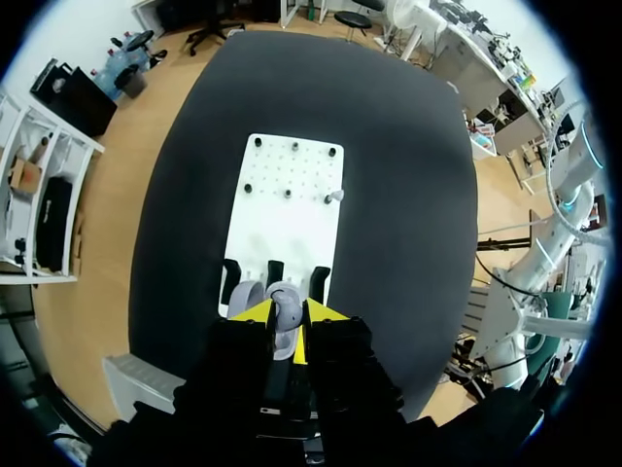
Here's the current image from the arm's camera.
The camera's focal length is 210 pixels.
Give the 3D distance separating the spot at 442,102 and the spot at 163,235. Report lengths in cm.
Roughly 70 cm.
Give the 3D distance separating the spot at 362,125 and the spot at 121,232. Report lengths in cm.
Roughly 149 cm.
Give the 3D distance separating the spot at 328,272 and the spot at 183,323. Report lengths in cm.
Roughly 25 cm.
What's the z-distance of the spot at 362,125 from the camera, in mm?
334 mm, roughly.
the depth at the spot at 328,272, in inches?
Its depth is about 10 in.
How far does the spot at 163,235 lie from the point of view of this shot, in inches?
The camera is 12 in from the spot at 163,235.
